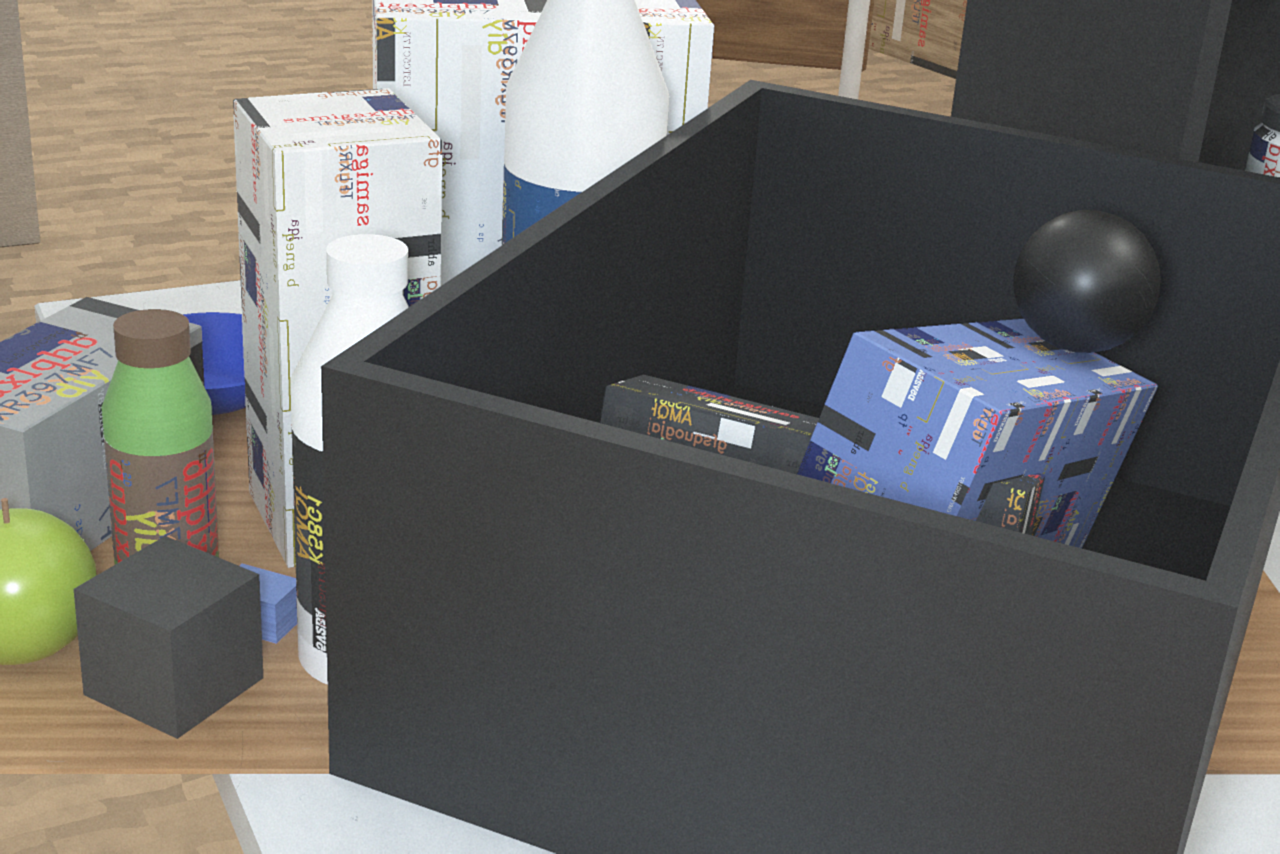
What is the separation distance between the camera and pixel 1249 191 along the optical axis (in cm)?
85.1

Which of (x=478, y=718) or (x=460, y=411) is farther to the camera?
(x=478, y=718)

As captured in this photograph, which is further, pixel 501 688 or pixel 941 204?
pixel 941 204

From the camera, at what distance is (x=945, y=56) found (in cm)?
468.1

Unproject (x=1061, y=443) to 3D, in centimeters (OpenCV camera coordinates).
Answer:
(17.0, 0.7, 74.1)

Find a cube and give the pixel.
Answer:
(169, 635)

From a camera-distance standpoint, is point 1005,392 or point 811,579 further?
point 1005,392

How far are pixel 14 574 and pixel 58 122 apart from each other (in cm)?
347.3

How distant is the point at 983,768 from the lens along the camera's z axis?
568mm

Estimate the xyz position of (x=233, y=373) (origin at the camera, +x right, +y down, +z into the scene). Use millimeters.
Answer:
(-217, -29, 979)

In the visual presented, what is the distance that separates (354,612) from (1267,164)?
0.716 m

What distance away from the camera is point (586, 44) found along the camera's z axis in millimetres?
818

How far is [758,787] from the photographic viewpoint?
60.8 cm

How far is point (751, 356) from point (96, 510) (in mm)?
359

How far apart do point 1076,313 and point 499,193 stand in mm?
302

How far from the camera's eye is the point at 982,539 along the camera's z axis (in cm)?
53.7

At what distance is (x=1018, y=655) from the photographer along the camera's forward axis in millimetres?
547

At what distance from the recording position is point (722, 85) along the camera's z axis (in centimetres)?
450.0
